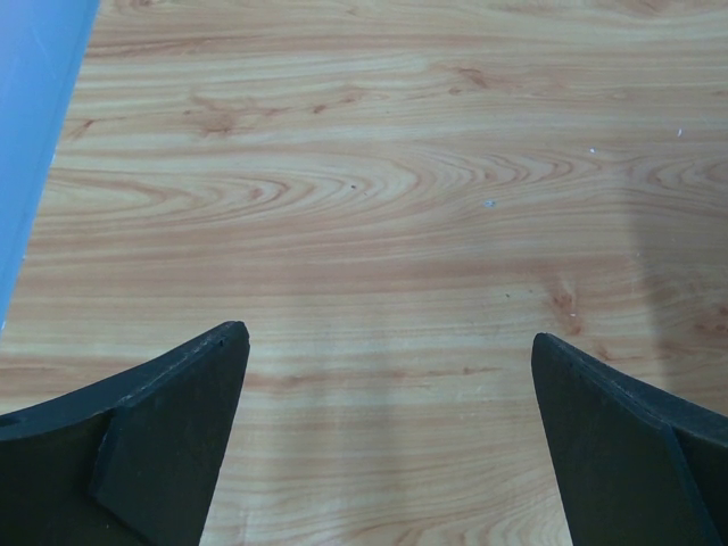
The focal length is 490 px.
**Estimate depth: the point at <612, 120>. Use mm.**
327

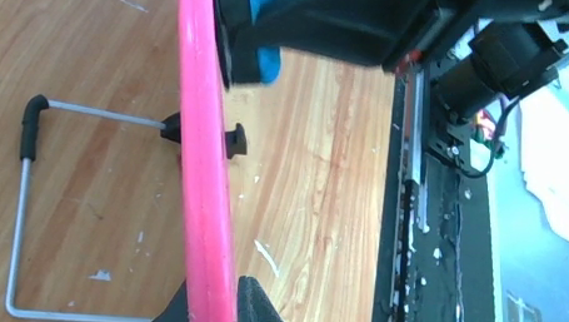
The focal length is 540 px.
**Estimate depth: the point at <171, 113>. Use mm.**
442

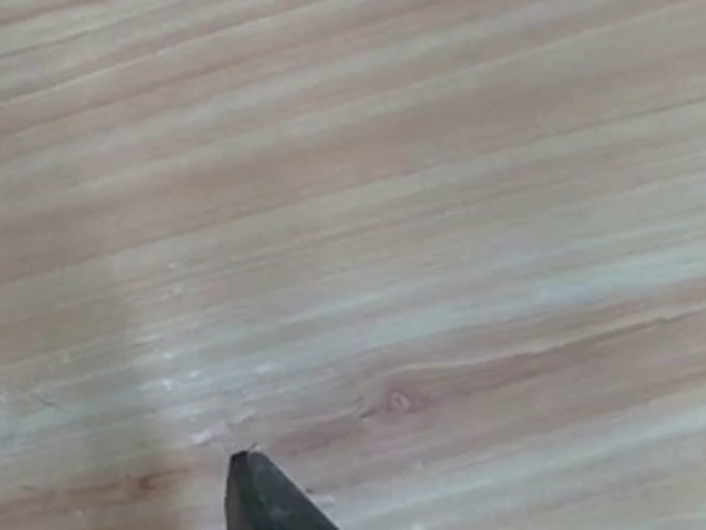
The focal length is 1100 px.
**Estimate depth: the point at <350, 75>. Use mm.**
236

